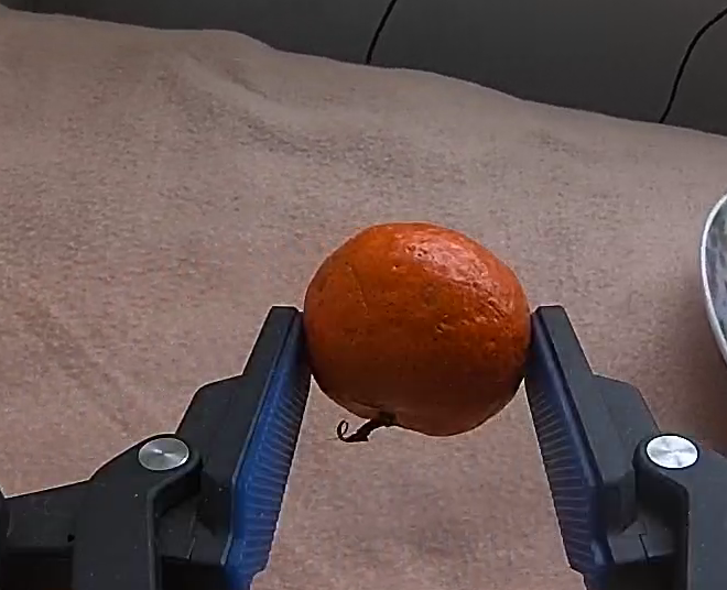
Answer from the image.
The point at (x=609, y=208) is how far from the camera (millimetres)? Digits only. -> 291
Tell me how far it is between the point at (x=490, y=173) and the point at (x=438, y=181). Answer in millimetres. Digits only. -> 27
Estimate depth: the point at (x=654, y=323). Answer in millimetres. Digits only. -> 252
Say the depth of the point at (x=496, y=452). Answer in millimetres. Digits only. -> 208
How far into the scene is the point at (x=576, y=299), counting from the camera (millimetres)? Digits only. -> 254
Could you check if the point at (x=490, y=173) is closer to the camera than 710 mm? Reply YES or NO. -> YES
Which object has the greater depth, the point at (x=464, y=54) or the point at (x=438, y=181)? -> point at (x=464, y=54)
